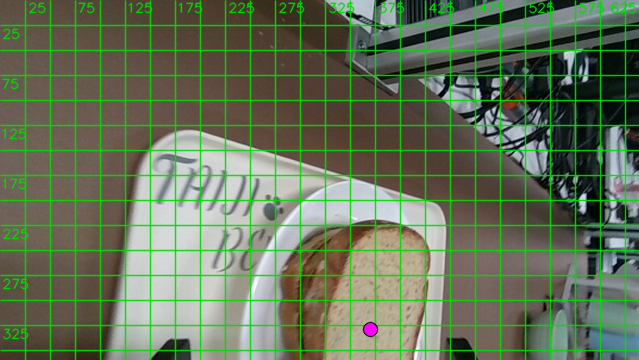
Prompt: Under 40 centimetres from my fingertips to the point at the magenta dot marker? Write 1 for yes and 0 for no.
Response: 1

